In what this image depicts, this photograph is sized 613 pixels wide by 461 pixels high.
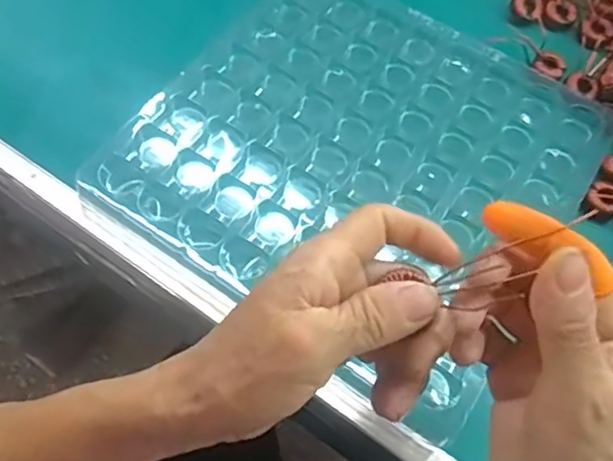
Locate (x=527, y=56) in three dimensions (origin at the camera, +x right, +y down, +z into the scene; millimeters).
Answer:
(175, -139, 498)

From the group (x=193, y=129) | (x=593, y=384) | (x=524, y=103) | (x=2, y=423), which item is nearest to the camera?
(x=593, y=384)

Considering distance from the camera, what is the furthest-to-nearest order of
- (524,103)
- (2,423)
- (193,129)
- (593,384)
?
(524,103), (193,129), (2,423), (593,384)

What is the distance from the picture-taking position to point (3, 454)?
27.3cm

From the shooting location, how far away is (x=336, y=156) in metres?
0.439

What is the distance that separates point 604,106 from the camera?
0.484m

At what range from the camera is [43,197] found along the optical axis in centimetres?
41.2

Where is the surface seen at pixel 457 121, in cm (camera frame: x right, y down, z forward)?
(11.3, -8.2, 46.8)

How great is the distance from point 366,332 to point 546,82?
336mm

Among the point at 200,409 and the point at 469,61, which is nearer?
the point at 200,409

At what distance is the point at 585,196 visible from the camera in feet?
1.445

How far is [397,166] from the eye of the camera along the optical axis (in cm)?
44.0

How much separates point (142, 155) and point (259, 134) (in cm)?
8.3

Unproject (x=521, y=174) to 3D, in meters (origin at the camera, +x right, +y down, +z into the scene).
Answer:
(0.153, -0.040, 0.450)

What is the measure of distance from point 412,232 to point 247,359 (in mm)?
91

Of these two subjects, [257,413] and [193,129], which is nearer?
[257,413]

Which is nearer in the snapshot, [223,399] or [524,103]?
[223,399]

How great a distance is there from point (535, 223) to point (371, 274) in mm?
73

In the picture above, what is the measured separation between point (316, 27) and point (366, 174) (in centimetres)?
14.7

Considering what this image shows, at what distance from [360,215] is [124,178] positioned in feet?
0.679

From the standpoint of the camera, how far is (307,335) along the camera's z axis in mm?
236

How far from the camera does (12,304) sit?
0.861 m

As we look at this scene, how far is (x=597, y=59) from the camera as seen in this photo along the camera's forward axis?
19.62 inches
